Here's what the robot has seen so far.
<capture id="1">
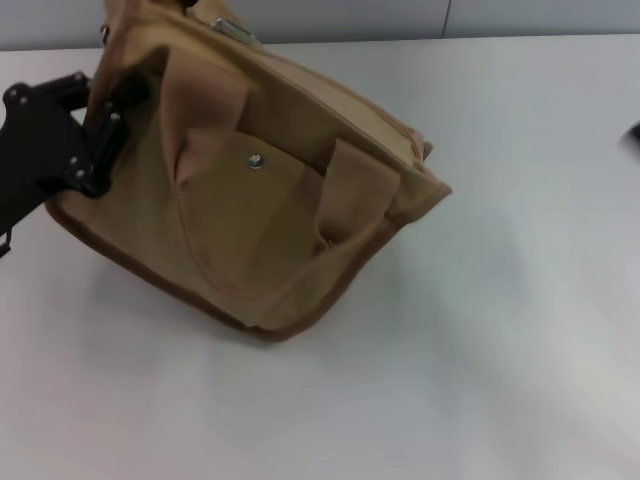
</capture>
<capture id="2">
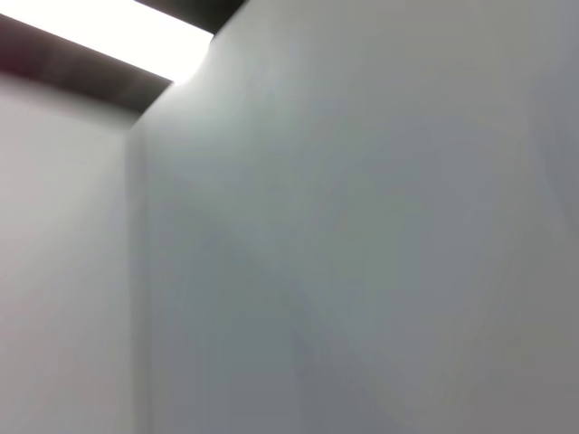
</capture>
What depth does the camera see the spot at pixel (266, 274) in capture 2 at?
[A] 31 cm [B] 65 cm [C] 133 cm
[B]
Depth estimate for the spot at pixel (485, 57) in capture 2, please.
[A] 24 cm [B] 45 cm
[B]
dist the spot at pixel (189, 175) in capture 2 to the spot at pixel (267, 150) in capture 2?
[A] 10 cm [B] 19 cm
[B]
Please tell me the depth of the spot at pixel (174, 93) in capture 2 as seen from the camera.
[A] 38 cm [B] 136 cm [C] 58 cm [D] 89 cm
[D]
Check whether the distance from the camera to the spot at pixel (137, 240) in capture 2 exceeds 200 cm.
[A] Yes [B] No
[B]
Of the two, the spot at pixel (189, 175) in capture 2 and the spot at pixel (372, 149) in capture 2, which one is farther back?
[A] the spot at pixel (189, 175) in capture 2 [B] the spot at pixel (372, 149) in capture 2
[A]
